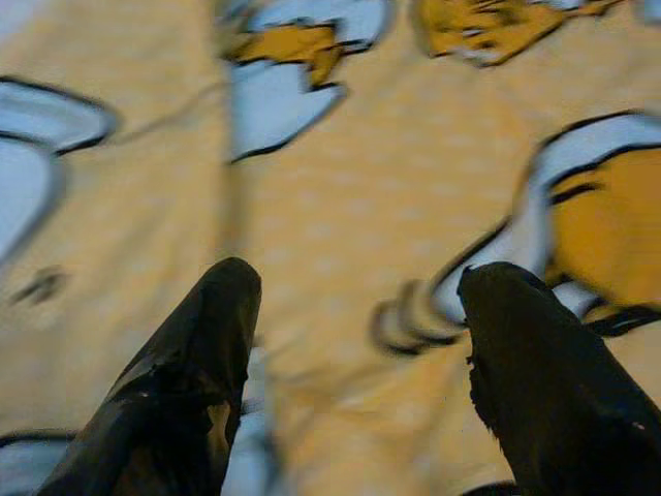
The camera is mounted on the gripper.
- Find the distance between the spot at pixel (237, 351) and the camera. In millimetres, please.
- approx. 82 millimetres
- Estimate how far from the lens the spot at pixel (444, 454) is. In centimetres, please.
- approx. 18.2 centimetres
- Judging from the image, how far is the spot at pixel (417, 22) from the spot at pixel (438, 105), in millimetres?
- approx. 113 millimetres
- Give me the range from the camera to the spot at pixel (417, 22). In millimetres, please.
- approx. 360 millimetres
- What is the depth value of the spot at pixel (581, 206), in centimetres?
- approx. 23.1 centimetres
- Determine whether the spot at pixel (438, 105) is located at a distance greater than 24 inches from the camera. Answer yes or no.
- no
